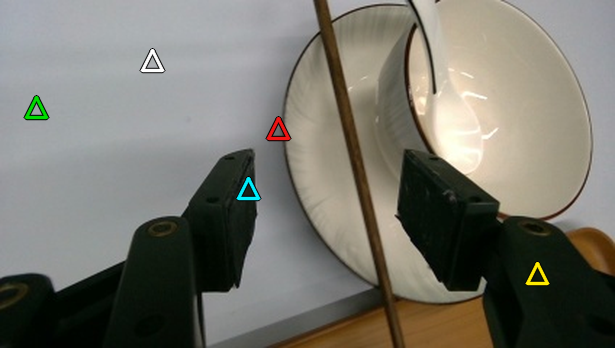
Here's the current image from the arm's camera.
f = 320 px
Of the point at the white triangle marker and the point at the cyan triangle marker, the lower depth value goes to the point at the cyan triangle marker.
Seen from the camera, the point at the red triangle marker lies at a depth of 18.5 cm.
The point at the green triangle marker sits 14.3 cm from the camera.
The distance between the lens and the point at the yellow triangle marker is 5.9 cm.
